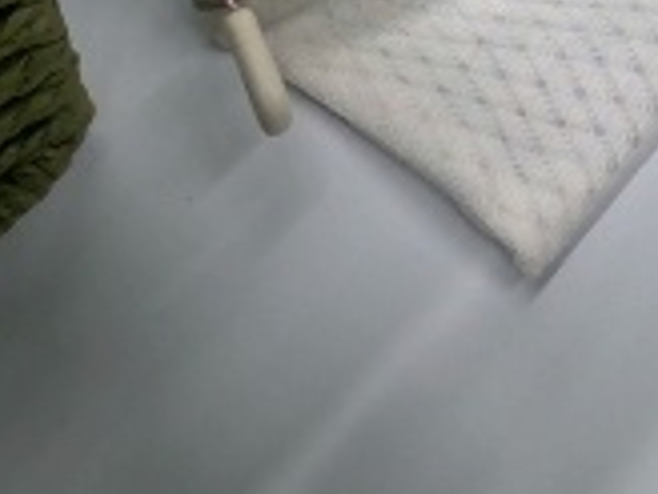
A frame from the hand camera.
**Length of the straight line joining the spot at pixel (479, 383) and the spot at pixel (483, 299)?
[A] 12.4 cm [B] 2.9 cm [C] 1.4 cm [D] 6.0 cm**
[C]

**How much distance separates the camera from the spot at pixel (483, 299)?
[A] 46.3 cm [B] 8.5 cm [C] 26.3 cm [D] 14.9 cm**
[D]

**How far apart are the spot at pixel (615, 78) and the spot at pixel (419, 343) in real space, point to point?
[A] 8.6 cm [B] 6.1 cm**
[B]

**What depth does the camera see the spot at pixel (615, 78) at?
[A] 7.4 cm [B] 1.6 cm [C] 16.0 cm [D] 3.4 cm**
[C]

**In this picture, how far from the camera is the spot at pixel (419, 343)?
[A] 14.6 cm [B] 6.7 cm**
[A]

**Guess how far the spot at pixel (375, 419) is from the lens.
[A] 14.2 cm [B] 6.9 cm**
[A]

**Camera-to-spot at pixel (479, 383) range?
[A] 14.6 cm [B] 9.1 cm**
[A]

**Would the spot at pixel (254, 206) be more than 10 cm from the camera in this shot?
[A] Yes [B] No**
[A]

